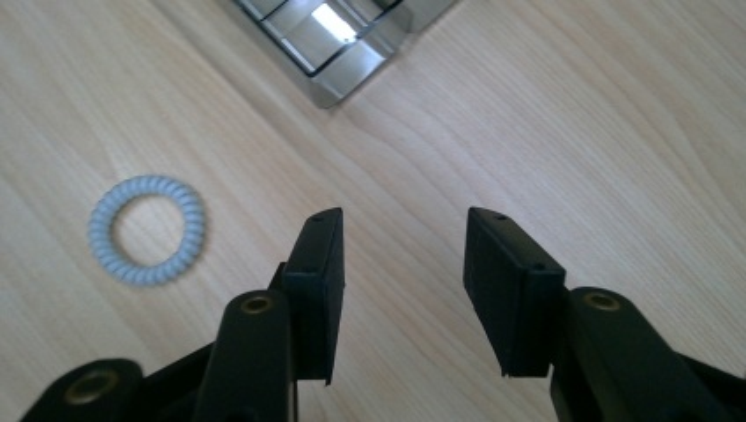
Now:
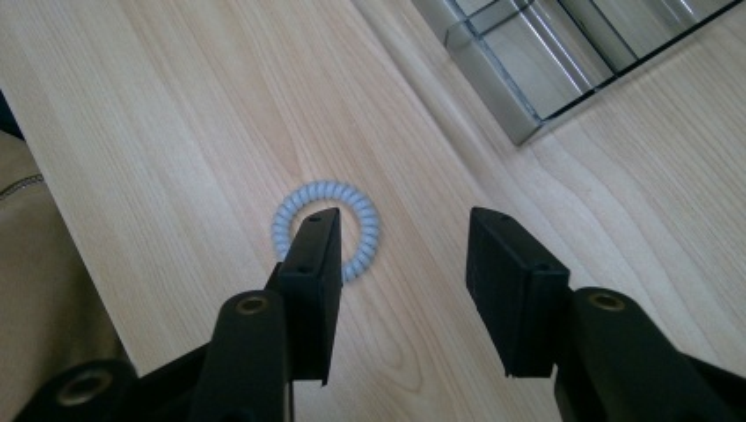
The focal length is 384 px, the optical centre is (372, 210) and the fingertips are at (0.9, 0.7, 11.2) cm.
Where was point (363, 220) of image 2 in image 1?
[185, 207]
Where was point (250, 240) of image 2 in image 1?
[71, 254]
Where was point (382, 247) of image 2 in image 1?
[211, 231]
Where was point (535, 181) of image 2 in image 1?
[351, 140]
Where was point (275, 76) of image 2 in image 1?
[71, 80]
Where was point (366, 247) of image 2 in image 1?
[191, 235]
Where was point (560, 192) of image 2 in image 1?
[376, 146]
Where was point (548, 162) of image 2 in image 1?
[360, 120]
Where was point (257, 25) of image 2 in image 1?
[42, 29]
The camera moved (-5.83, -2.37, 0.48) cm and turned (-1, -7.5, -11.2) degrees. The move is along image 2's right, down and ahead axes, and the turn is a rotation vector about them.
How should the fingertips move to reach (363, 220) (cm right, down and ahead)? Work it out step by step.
Match in image 1: (185, 207)
Lens distortion: small
Without the rotation = (185, 207) rotated by (1, 7.5, 11.2) degrees = (248, 171)
Parallax in x = 248 − 363 = -115 px
Pixels from centre = 248 − 372 = -124 px
Depth = (focal length × move right − pixels from centre × move ahead) ÷ parallax = (384 × (-5.83) − (-124) × 0.48) ÷ (-115) = (-2238.72 − (-59.52)) ÷ (-115) = -2179.2 ÷ (-115) = 18.9 cm
Right of the camera = (x − centre x) × depth ÷ focal length = (363 − 372) × 18.9 ÷ 384 = -0.4 cm
Down from the camera = (y − centre y) × depth ÷ focal length = (220 − 210) × 18.9 ÷ 384 = 0.5 cm
Offset = (right, down, depth) − fingertips = (-0.4, 0.5, 18.9) − (0.9, 0.7, 11.2) = (-1.3, -0.2, 7.7) cm
If I closed now, would that point be between the fingertips? no
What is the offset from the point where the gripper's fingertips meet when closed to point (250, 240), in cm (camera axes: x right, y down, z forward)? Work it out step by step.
Match in image 1: (71, 254)
Lens distortion: small
Without the rotation = (71, 254) rotated by (1, 7.5, 11.2) degrees = (143, 194)
Parallax in x = 143 − 250 = -107 px
Pixels from centre = 143 − 372 = -229 px
Depth = (focal length × move right − pixels from centre × move ahead) ÷ parallax = (384 × (-5.83) − (-229) × 0.48) ÷ (-107) = (-2238.72 − (-109.92)) ÷ (-107) = -2128.8 ÷ (-107) = 19.9 cm
Right of the camera = (x − centre x) × depth ÷ focal length = (250 − 372) × 19.9 ÷ 384 = -6.3 cm
Down from the camera = (y − centre y) × depth ÷ focal length = (240 − 210) × 19.9 ÷ 384 = 1.6 cm
Offset = (right, down, depth) − fingertips = (-6.3, 1.6, 19.9) − (0.9, 0.7, 11.2) = (-7.2, 0.9, 8.7) cm
If I closed now, would that point be between the fingertips? no
